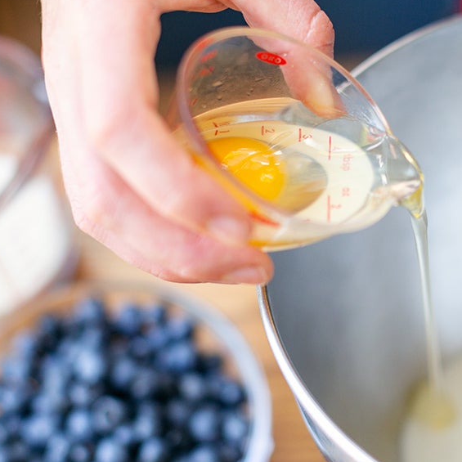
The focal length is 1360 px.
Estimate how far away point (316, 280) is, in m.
0.46
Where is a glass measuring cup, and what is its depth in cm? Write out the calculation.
Pixel: (289, 136)
Endpoints: (185, 55), (419, 215)
Size in the image = √((419 - 185)² + (215 - 55)²) = 283 px
True size ≈ 8.9 cm
Distance from the camera = focal length × true size / size in the image = 1360 × 8.9 / 283 = 42.8 cm
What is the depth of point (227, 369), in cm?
57.1
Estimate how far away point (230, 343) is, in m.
0.56
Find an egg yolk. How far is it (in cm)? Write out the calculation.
Pixel: (251, 164)
Endpoints: (213, 138), (283, 188)
Size in the image = √((283 - 213)² + (188 - 138)²) = 86 px
True size ≈ 2.7 cm
Distance from the camera = focal length × true size / size in the image = 1360 × 2.7 / 86 = 42.7 cm
